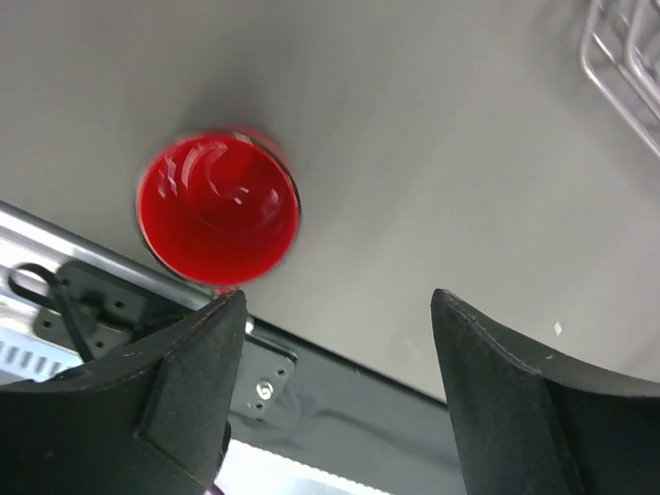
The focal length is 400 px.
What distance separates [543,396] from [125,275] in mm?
314

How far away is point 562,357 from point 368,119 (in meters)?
0.238

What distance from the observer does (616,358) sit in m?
0.398

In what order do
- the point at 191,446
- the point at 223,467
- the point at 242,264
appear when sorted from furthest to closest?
1. the point at 223,467
2. the point at 242,264
3. the point at 191,446

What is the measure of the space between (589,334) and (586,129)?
0.197 metres

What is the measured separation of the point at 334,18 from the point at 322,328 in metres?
0.238

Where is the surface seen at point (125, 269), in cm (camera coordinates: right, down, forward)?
(-16.2, 1.7, 30.9)

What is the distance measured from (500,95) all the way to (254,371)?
0.296m

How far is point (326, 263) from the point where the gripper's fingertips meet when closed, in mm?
179

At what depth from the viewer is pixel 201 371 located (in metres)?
0.104

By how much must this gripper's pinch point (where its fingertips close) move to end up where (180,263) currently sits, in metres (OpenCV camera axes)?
(-0.090, -0.010, 0.083)

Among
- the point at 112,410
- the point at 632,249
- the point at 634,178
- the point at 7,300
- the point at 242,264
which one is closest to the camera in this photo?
the point at 112,410

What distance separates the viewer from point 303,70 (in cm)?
27.5

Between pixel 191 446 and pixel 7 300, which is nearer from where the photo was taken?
pixel 191 446

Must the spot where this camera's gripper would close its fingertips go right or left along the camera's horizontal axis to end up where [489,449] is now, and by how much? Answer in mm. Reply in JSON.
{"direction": "right", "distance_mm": 35}

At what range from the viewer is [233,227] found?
0.302 metres

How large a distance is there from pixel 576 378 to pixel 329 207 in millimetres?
252

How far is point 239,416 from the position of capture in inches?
14.39

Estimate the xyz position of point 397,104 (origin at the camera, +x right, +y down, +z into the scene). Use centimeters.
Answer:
(4.5, -10.3, 28.9)

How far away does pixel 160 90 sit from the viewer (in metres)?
0.270

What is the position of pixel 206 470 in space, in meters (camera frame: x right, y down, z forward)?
(-0.035, 0.061, 0.109)

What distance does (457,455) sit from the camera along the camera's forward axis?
0.416 m

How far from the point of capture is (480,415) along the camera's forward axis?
0.328 feet

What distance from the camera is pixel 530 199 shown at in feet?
1.071

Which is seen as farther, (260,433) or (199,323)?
(260,433)

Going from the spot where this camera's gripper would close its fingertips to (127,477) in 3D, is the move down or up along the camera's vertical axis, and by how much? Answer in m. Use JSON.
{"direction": "down", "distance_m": 0.023}

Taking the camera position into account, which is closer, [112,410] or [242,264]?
[112,410]
